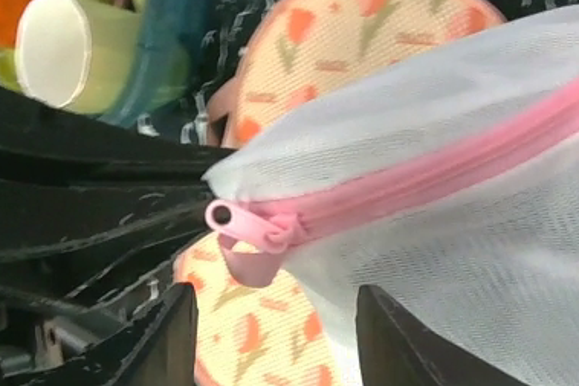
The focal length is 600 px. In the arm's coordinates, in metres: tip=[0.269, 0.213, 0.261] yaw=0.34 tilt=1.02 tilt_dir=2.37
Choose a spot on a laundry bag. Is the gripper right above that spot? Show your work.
Laundry bag: at (520, 180)
Where the gripper would land: (361, 280)
Offset right in the picture ~ 0.043 m
Offset up in the picture ~ 0.031 m
Picture right, in the arm's axes = (cos(yaw), sin(yaw)) = (cos(0.34), sin(0.34)) = (0.943, 0.333)
Picture up, in the arm's axes = (-sin(yaw), cos(yaw)) = (-0.333, 0.943)
Move = offset right * picture right + offset up * picture up = 0.043 * (0.943, 0.333) + 0.031 * (-0.333, 0.943) = (0.030, 0.044) m
Goal = tip + move = (0.269, 0.213) + (0.030, 0.044) = (0.299, 0.257) m
Distance to move = sqrt(0.030**2 + 0.044**2) = 0.053 m
Lined up (within 0.02 m)? 0.053 >= 0.02, so no
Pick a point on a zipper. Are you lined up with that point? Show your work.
Zipper: at (275, 226)
Where the gripper would land: (361, 280)
Offset right in the picture ~ -0.004 m
Offset up in the picture ~ 0.017 m
Picture right, in the arm's axes = (cos(yaw), sin(yaw)) = (cos(0.34), sin(0.34)) = (0.943, 0.333)
Picture up, in the arm's axes = (-sin(yaw), cos(yaw)) = (-0.333, 0.943)
Move = offset right * picture right + offset up * picture up = -0.004 * (0.943, 0.333) + 0.017 * (-0.333, 0.943) = (-0.009, 0.015) m
Goal = tip + move = (0.269, 0.213) + (-0.009, 0.015) = (0.260, 0.228) m
Distance to move = sqrt((-0.009)**2 + 0.015**2) = 0.017 m
Lined up (within 0.02 m)? 0.017 < 0.02, so yes
